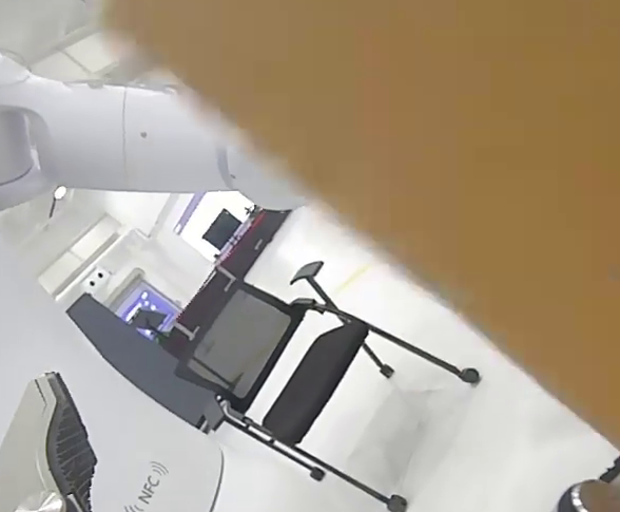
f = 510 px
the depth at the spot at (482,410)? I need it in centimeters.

Looks like 132.3 centimeters.

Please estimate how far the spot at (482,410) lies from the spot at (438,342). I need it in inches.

It's about 16.4 inches.

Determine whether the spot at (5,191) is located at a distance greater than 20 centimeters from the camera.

Yes

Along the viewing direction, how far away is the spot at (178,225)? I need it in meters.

Roughly 5.112 meters.

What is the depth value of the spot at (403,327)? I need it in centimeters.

Depth: 200.5 centimeters.

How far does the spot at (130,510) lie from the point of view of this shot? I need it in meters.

About 0.265 meters from the camera.

